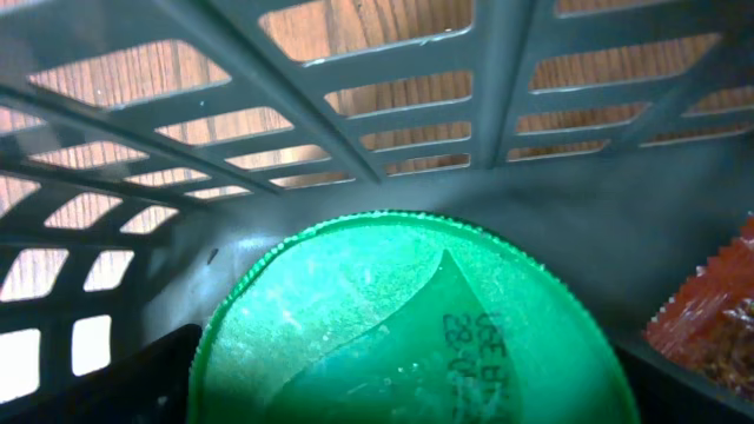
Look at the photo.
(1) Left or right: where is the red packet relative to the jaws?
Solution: right
